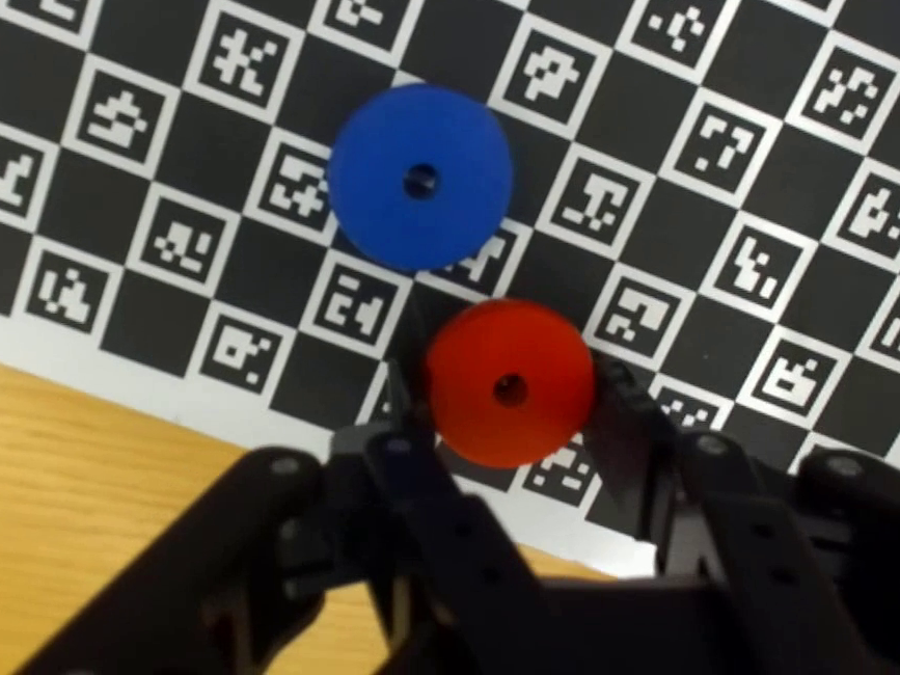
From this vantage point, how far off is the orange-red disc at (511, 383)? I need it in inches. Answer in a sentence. Seen from the camera, the orange-red disc at (511, 383) lies at a depth of 6.7 in.
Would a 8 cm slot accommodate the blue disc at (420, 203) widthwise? Yes.
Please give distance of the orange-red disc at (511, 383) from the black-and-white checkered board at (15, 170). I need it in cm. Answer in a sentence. The Euclidean distance from the orange-red disc at (511, 383) to the black-and-white checkered board at (15, 170) measures 11.6 cm.
